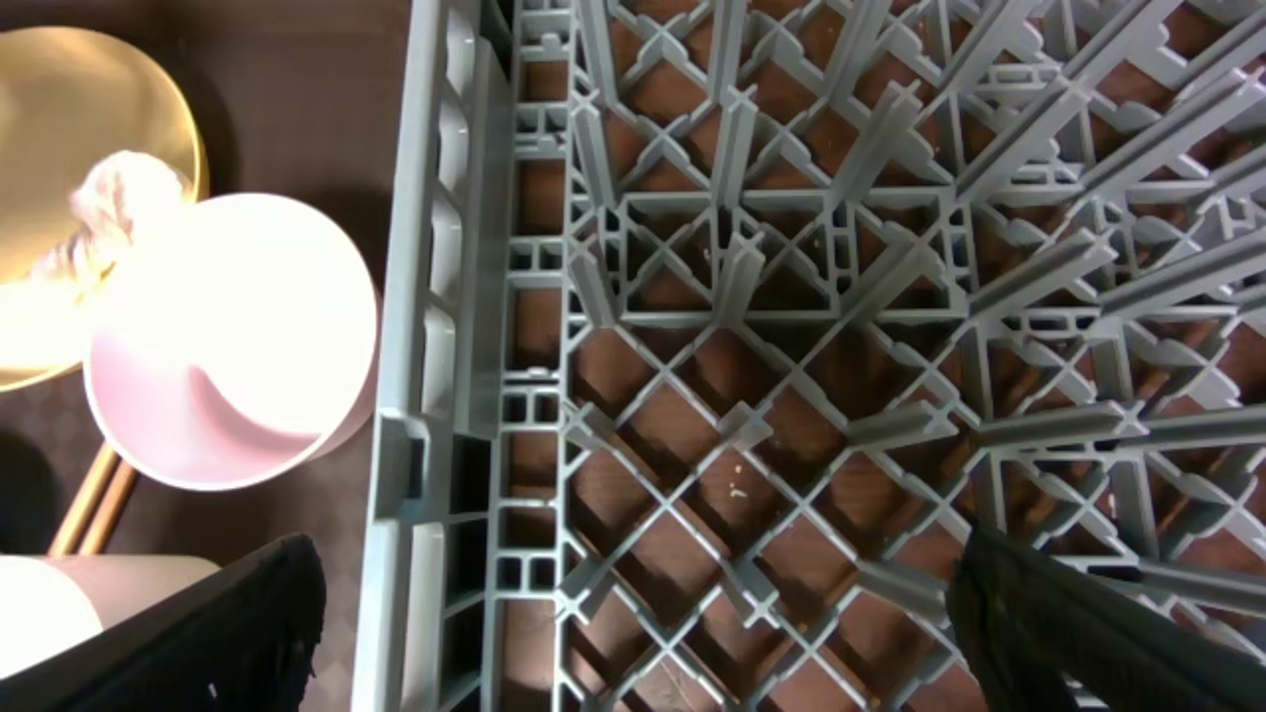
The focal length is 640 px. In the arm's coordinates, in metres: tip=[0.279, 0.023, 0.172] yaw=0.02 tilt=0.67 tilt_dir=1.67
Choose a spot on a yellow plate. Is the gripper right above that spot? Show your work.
Yellow plate: pixel (93, 105)
Spot straight below the gripper: (656, 538)
Offset right in the image: about -0.285 m
Offset up in the image: about 0.210 m
Image right, in the arm's axes = (cos(yaw), sin(yaw)) = (cos(0.02), sin(0.02)) = (1.000, 0.020)
Image up, in the arm's axes = (-sin(yaw), cos(yaw)) = (-0.020, 1.000)
Move = offset right * image right + offset up * image up = -0.285 * (1.000, 0.020) + 0.210 * (-0.020, 1.000) = (-0.289, 0.204) m
Goal = tip + move = (0.279, 0.023) + (-0.289, 0.204) = (-0.010, 0.227) m
Length of the move = sqrt((-0.289)^2 + 0.204^2) = 0.354 m
Lined up (within 0.02 m)? 0.354 >= 0.02, so no
